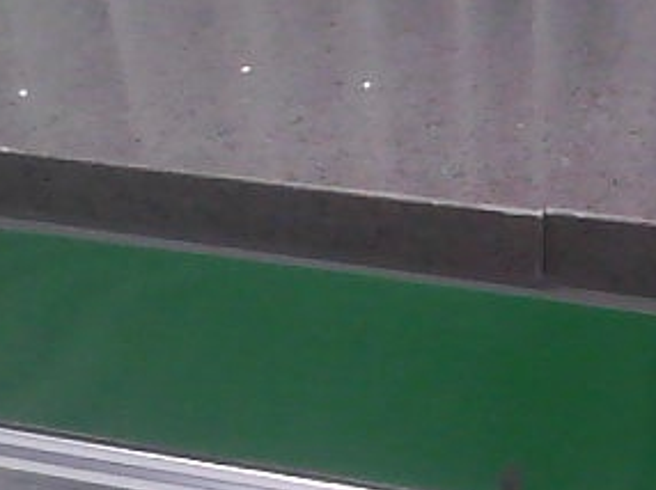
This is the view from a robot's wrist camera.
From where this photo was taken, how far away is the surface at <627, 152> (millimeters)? 619mm
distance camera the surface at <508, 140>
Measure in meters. 0.643m
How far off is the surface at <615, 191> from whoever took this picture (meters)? 0.576m
